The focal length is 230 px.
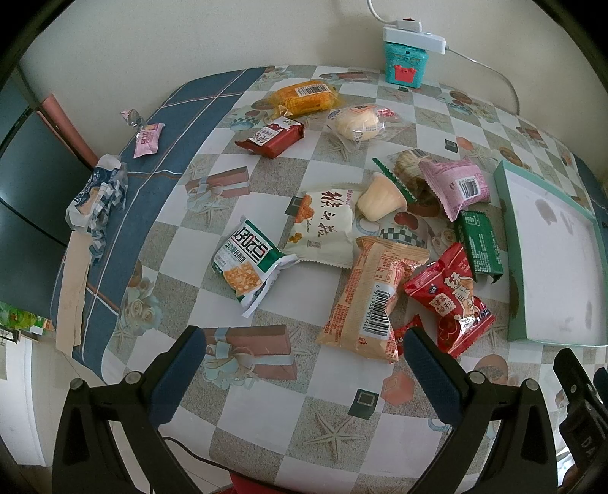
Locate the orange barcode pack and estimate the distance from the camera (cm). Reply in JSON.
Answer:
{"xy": [374, 300], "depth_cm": 16.1}

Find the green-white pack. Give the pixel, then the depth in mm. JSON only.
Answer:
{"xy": [253, 262], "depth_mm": 198}

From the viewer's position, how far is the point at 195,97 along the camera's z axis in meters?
0.41

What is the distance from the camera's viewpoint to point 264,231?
0.789 feet

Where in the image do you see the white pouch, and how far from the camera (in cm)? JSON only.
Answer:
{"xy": [327, 228], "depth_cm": 21.3}

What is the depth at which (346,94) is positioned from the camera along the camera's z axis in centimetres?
32.7

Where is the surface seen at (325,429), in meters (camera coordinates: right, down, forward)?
(0.019, 0.144, 0.161)

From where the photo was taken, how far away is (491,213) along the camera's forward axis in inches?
8.45

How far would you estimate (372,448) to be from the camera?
0.15 m

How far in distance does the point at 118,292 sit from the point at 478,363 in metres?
0.43

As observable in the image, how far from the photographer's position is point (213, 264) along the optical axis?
20.7 cm

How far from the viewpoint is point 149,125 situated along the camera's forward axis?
1.106 ft

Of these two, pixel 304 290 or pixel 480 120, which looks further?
pixel 480 120

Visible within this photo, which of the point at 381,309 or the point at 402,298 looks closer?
the point at 381,309

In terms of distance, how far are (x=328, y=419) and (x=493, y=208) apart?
11.83 inches

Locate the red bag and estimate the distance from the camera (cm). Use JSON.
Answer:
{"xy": [450, 300], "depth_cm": 15.3}

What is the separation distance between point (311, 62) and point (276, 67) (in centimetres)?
7.9

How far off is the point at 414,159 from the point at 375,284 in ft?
0.55

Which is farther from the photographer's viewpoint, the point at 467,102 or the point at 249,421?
the point at 467,102

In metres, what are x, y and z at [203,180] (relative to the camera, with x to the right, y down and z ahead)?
(-0.136, -0.109, 0.284)

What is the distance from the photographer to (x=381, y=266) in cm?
16.9
